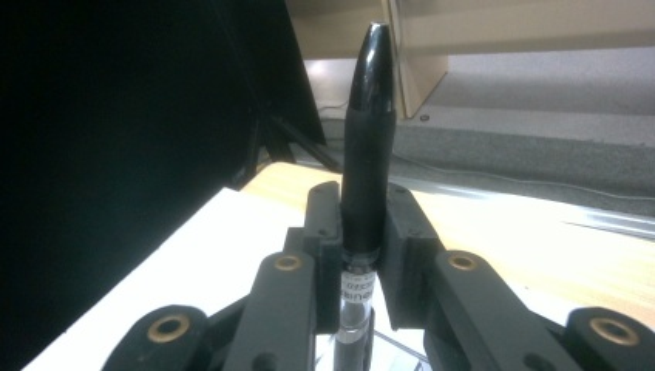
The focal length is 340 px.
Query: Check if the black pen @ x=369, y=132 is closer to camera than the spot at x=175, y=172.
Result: yes
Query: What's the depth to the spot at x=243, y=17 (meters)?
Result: Somewhere near 1.210 meters.
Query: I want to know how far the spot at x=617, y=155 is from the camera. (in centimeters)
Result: Looks like 121.7 centimeters.
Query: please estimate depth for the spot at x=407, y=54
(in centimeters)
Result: Somewhere near 153.9 centimeters.
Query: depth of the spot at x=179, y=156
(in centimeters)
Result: It's about 119.4 centimeters away.
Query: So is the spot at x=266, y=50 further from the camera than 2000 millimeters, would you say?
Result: no
